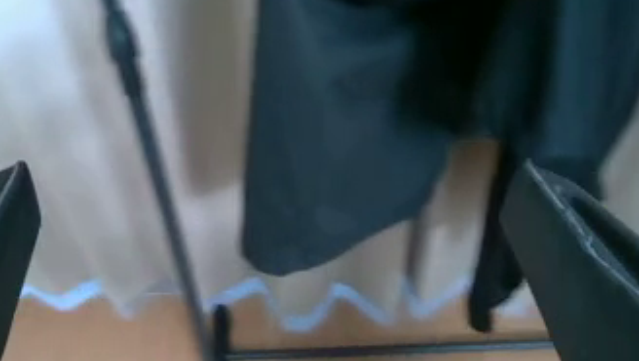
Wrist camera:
(1) what depth is the spot at pixel (160, 75) at
I need it in metres.
Solution: 0.933m.
(2) what depth is the spot at pixel (316, 352) at
I need it in metres.
Solution: 1.325m.
(3) what depth is the spot at pixel (172, 123) at
I need it in metres.
Solution: 1.007m.
(4) what depth is the spot at pixel (339, 242) at
I need it in metres.
Solution: 0.657m.
(5) what depth is the spot at pixel (55, 88) at
I need it in metres.
Solution: 0.976m.
(6) what depth is the spot at pixel (108, 186) at
I need it in metres.
Solution: 1.138m.
(7) Let me know the depth of the spot at pixel (365, 354). I need it in metres.
Solution: 1.309m.
